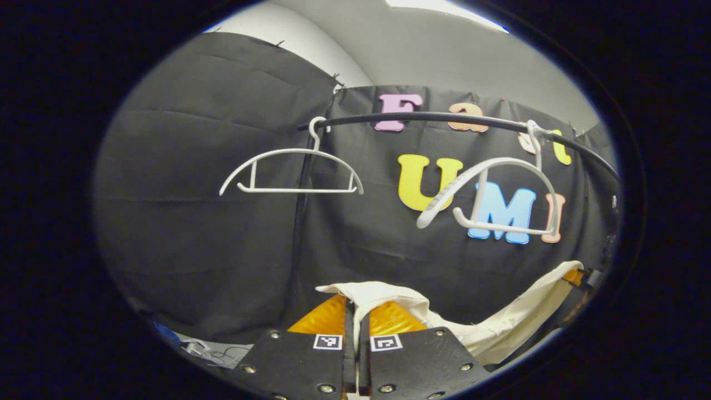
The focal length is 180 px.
**Question:** For point (286,319) and the rail located at (444,118), which is farther from the camera?
**Answer:** Point (286,319).

**Question:** Using depth, how far is point (411,287) from the rail located at (444,118)?
**Answer:** Close to 0.835 meters.

**Question:** Out of point (407,321) and point (470,108), which one is the farther away?
**Answer:** The more distant is point (470,108).

**Question:** Estimate the camera's range to point (313,185).
**Answer:** About 1.054 meters.

**Question:** I want to know how far point (387,324) is from the camera.
**Answer:** Around 0.084 meters.

**Question:** Along the viewing direction, how far away is point (411,287)?
**Answer:** The camera is 0.758 meters from point (411,287).

**Question:** Depth reading at point (407,266)?
**Answer:** Depth: 0.785 meters.

